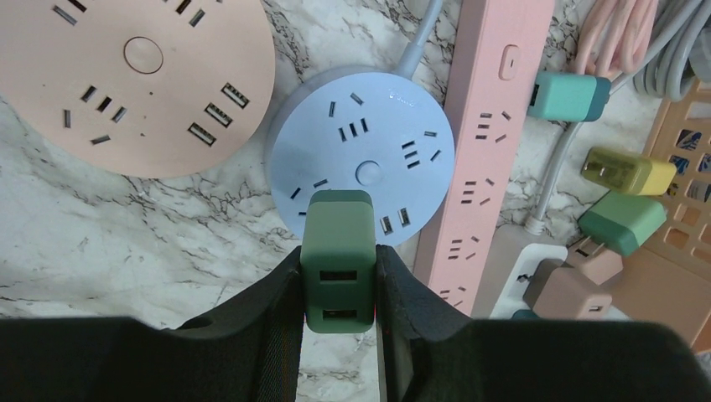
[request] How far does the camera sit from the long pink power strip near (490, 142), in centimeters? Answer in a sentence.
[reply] The long pink power strip near (490, 142) is at a depth of 22.0 centimeters.
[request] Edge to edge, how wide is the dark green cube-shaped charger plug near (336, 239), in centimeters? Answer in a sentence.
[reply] Side to side, the width of the dark green cube-shaped charger plug near (336, 239) is about 2.5 centimeters.
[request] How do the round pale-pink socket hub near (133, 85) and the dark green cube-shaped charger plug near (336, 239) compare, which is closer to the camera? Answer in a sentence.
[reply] Measured from the camera, the closer of the round pale-pink socket hub near (133, 85) and the dark green cube-shaped charger plug near (336, 239) is the dark green cube-shaped charger plug.
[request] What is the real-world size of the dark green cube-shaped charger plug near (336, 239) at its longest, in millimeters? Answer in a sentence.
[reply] The longest side of the dark green cube-shaped charger plug near (336, 239) is approximately 57 millimeters.
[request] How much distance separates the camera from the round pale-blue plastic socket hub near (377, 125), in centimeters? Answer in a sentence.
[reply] Seen from the camera, the round pale-blue plastic socket hub near (377, 125) lies at a depth of 19.2 centimeters.
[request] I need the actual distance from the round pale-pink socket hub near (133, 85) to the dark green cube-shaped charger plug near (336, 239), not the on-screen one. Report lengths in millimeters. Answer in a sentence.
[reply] A straight line from the round pale-pink socket hub near (133, 85) to the dark green cube-shaped charger plug near (336, 239) would be 111 millimeters long.
